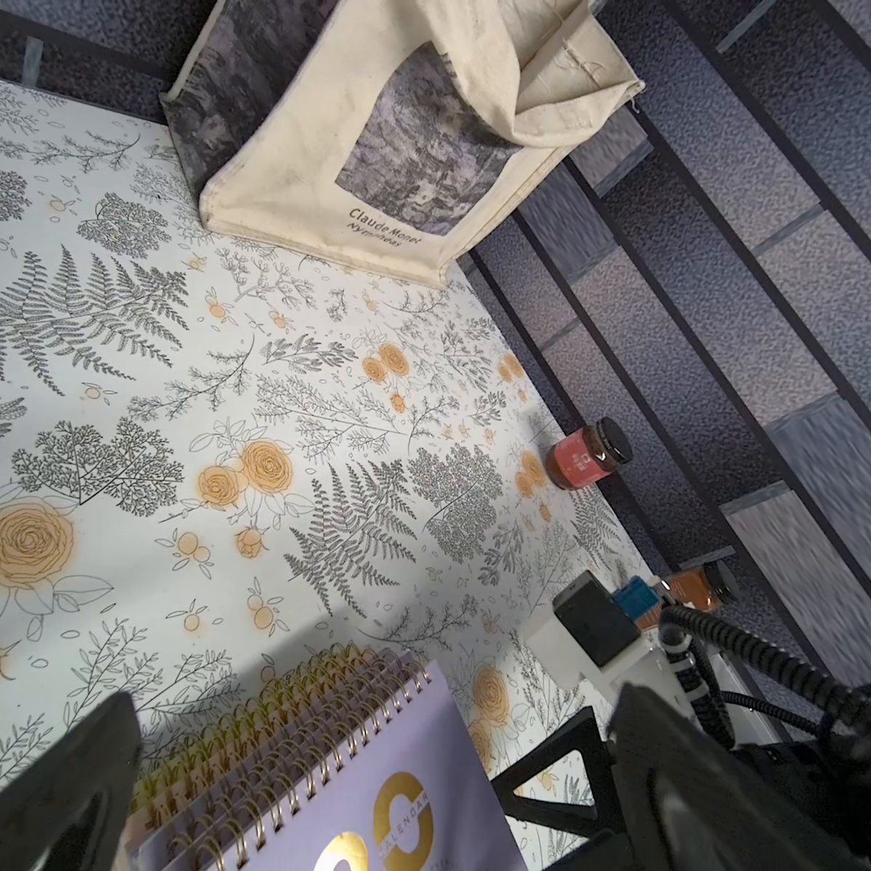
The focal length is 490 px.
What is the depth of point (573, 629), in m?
0.230
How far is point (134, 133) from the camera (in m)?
0.431
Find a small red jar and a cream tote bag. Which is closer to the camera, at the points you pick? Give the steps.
Small red jar: at (591, 451), depth: about 57.4 cm
Cream tote bag: at (369, 125), depth: about 42.8 cm
Comparison: 42.8 < 57.4
Answer: cream tote bag
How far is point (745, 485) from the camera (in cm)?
63.7
